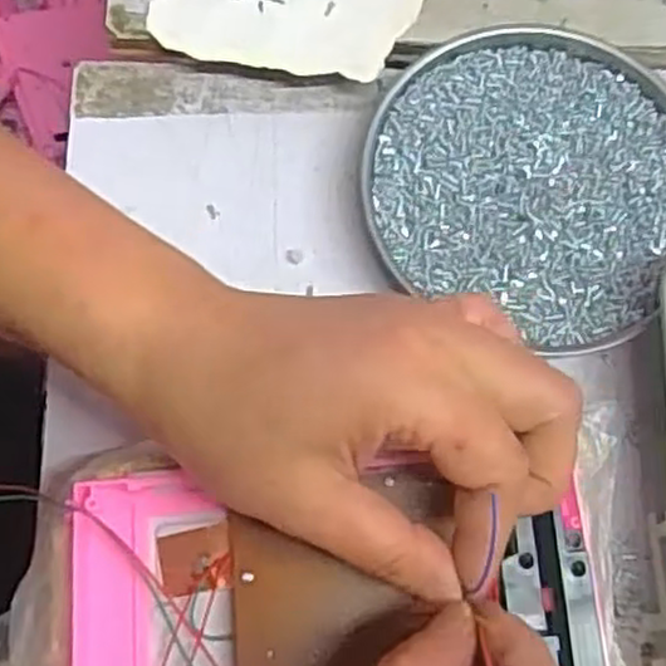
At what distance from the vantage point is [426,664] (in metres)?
0.231

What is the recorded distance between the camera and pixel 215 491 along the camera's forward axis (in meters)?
0.255

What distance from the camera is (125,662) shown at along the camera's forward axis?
0.932 ft

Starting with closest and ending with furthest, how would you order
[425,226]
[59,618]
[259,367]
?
[259,367], [59,618], [425,226]

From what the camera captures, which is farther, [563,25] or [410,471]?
[563,25]

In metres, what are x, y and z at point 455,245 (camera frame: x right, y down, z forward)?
(0.049, -0.035, 0.351)

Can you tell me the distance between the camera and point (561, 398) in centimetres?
25.2

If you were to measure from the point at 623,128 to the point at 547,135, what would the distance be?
0.031 meters

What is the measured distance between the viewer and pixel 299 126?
0.370 m

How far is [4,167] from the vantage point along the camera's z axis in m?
0.282

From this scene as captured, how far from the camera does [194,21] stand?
365mm

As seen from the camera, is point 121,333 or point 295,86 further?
point 295,86

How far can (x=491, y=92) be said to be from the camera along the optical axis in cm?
36.1

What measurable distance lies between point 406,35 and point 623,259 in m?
0.129

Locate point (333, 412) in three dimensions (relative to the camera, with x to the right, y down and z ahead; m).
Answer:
(0.000, 0.021, 0.235)

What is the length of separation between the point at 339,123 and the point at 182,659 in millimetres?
214

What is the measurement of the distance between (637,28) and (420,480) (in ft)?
0.724

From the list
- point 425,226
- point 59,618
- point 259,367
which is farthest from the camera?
point 425,226

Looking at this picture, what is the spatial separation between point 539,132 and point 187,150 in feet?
0.476

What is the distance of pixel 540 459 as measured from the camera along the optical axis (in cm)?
25.7

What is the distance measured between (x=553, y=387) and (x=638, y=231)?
0.123 meters

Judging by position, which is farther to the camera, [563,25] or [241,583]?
[563,25]

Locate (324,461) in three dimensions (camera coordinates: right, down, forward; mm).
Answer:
(-2, 34, 241)
